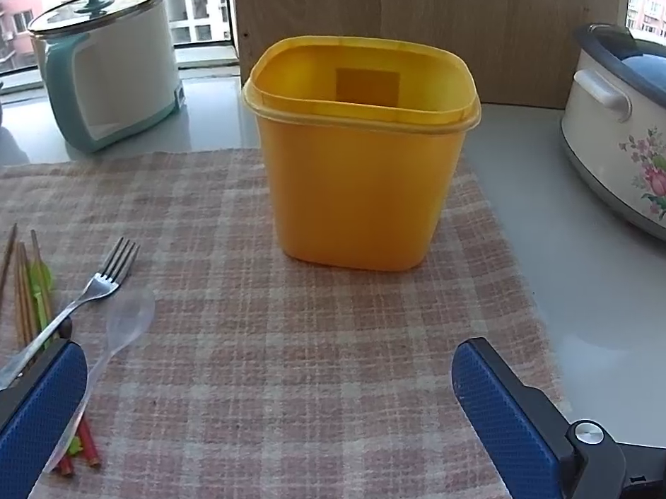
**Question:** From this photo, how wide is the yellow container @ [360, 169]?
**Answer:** 12.2 centimeters

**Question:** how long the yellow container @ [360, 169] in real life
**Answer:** 17.5 centimeters

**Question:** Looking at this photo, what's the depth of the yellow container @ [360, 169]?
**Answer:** 25.1 centimeters

